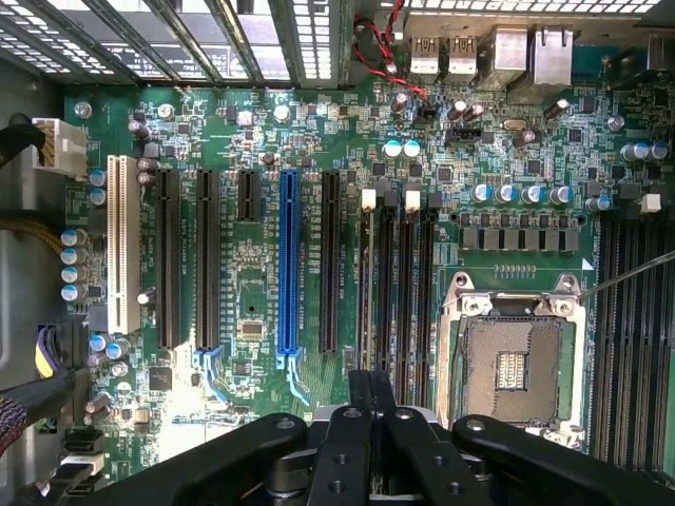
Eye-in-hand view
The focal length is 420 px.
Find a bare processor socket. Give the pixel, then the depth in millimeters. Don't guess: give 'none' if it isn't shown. (512, 364), 213 millimeters
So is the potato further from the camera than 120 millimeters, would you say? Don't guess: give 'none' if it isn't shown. none
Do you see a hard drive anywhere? no
